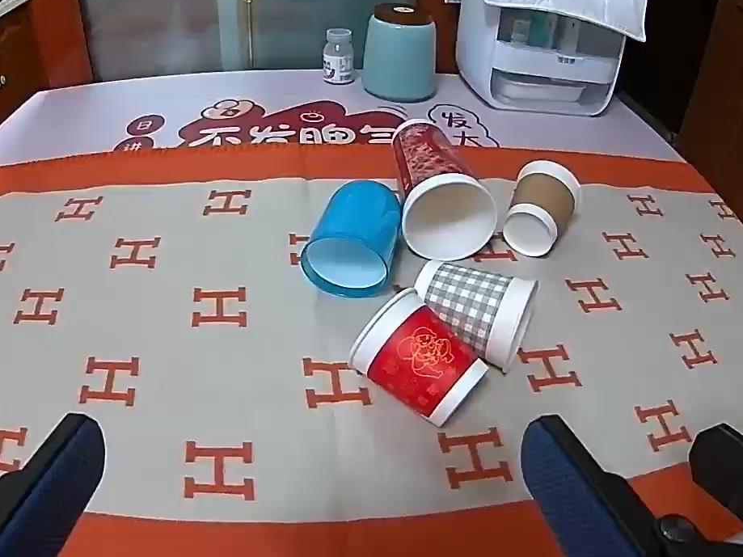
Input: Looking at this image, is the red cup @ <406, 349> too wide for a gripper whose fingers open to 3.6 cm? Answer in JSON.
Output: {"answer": true}
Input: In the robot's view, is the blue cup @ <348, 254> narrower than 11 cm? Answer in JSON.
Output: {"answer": true}
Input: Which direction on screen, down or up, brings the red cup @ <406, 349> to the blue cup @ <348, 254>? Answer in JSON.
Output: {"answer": "up"}
